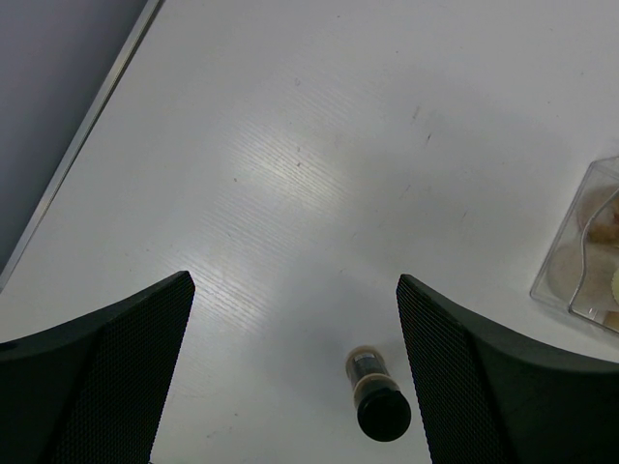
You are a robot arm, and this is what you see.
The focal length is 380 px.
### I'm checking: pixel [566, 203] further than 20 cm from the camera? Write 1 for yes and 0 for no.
1

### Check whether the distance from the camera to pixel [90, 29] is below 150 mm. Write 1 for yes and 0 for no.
0

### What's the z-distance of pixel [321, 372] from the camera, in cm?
38.2 cm

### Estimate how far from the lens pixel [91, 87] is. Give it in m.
0.387 m

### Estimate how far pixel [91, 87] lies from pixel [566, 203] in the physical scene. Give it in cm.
49.9 cm

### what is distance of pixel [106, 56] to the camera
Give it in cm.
38.7 cm

